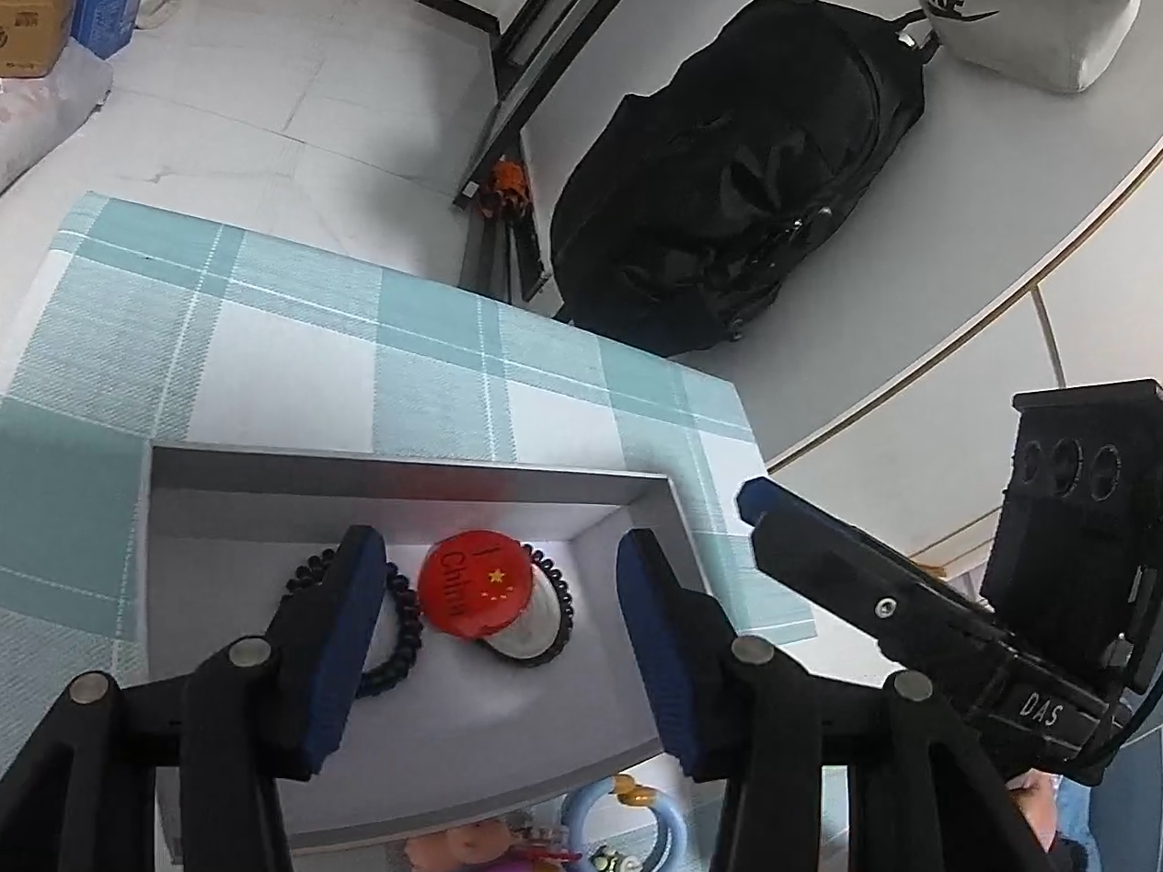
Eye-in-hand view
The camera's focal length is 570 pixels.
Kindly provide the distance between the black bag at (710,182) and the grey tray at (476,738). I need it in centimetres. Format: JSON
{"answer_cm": 46}
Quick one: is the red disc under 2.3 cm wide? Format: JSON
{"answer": false}
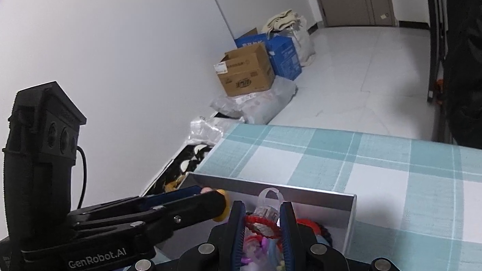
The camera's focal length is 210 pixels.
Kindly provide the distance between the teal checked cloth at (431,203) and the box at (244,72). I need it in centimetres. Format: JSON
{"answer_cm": 103}
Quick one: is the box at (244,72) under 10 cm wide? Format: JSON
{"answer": false}
